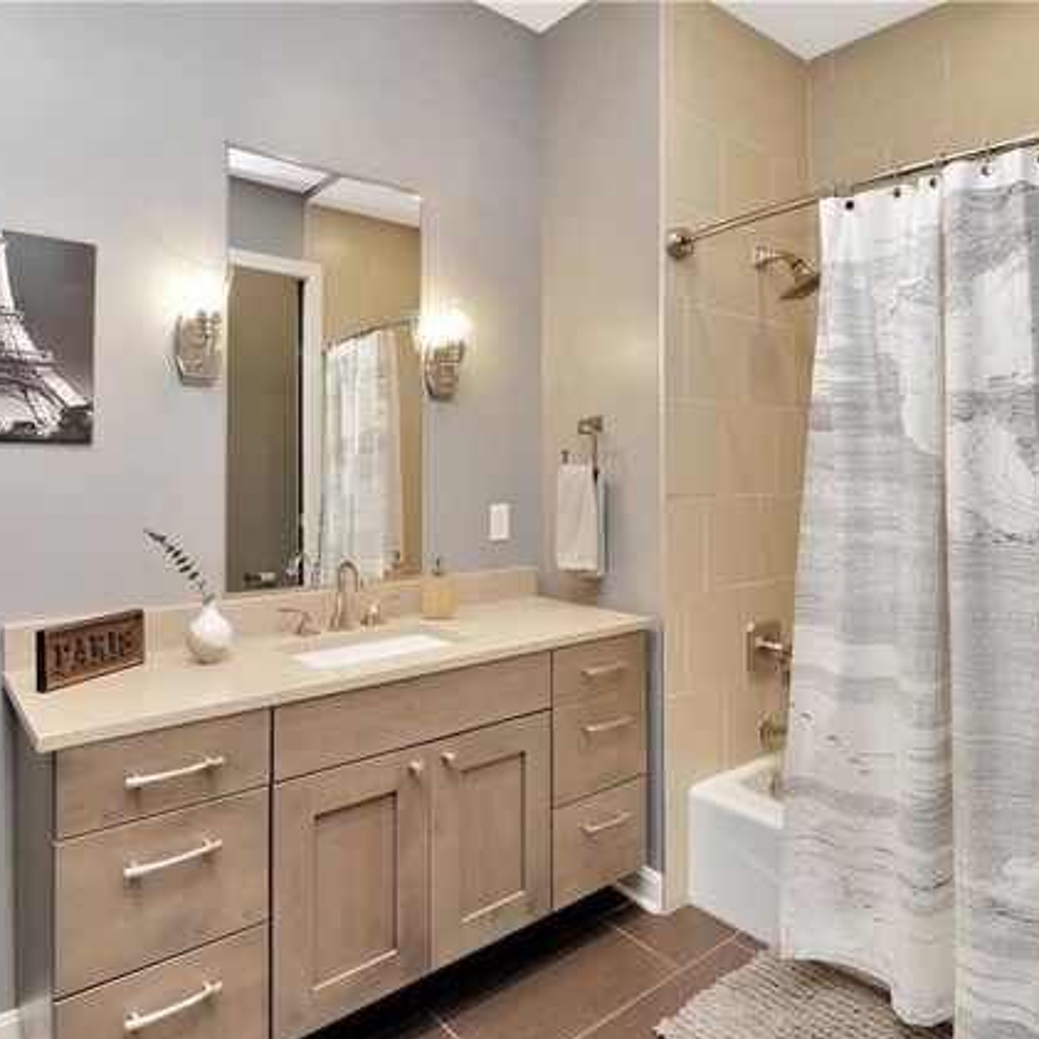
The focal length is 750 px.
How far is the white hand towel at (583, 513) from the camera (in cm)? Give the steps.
Endpoints: (577, 463), (581, 575)
Real size ≈ 34.9 cm
Size in the image = √((581 - 577)² + (575 - 463)²) = 112 px
Distance = focal length × real size / size in the image = 750 × 34.9 / 112 = 233.7 cm
